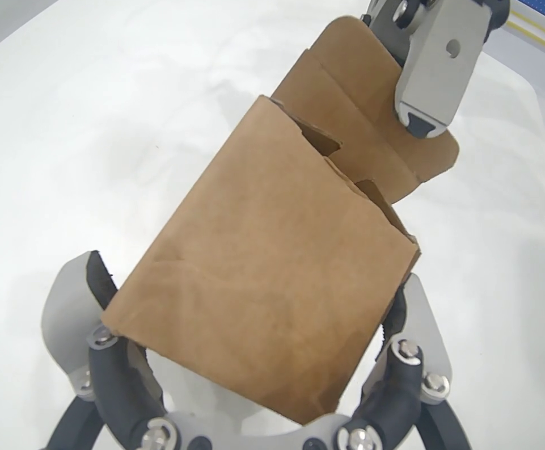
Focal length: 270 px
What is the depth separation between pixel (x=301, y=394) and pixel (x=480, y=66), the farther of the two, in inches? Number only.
13.1
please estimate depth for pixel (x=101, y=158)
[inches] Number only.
7.6
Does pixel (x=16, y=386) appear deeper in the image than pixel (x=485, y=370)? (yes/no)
no
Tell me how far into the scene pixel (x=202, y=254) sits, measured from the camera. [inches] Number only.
3.4
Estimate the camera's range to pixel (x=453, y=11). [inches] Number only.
3.8
